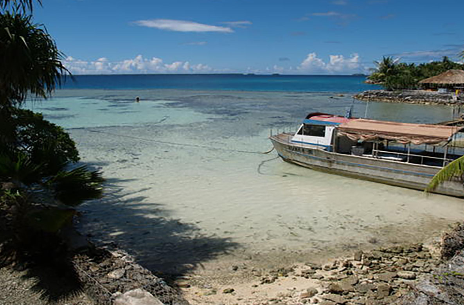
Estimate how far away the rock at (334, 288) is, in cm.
683.6
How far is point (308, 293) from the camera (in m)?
6.773
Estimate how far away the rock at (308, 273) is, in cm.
777.7
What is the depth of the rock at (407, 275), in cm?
749.6
